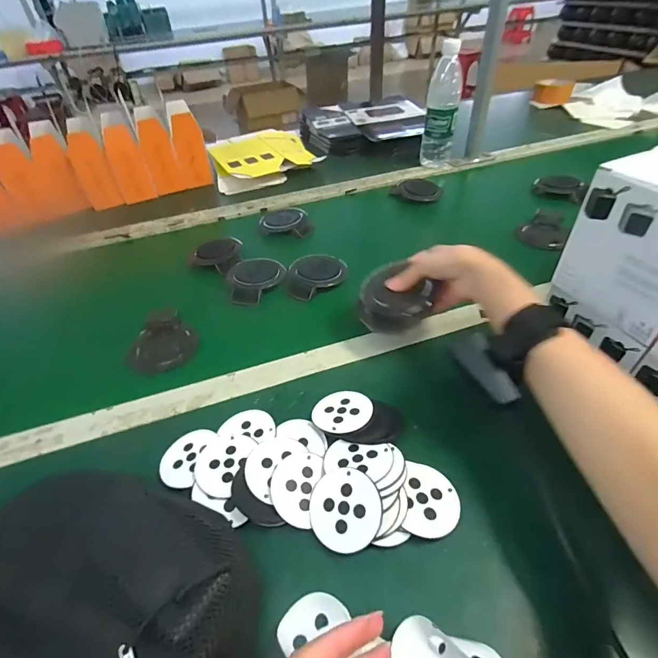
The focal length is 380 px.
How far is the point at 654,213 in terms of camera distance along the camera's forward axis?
0.277 m

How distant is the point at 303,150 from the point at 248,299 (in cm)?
52.2

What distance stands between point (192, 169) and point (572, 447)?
81.1 centimetres

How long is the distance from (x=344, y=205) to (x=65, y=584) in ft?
2.355

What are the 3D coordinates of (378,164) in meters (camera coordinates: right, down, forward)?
(0.114, -0.388, 0.904)

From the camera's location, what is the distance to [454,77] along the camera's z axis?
731 mm

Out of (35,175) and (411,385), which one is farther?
(35,175)

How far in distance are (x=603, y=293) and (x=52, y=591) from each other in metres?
0.464

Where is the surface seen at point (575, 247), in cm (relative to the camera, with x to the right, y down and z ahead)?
(21.2, -7.1, 34.0)

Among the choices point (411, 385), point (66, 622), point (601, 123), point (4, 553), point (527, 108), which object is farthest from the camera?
point (527, 108)

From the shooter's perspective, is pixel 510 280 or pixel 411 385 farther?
pixel 411 385

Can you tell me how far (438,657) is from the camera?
0.252 meters

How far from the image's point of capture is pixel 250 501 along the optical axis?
1.064ft

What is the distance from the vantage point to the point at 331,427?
37.3 centimetres

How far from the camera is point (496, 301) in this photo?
348 millimetres

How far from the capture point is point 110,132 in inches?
26.21

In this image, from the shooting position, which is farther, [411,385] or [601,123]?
[601,123]

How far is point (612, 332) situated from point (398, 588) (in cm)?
27.5

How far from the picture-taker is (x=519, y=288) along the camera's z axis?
0.339 m

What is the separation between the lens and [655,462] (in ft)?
0.775

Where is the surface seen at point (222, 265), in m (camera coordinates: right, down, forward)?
(-0.175, -0.104, 0.613)

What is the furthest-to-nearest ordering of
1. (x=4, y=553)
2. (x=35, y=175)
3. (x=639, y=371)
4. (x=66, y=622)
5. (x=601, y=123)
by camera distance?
(x=601, y=123)
(x=35, y=175)
(x=639, y=371)
(x=4, y=553)
(x=66, y=622)

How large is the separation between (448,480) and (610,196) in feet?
0.863
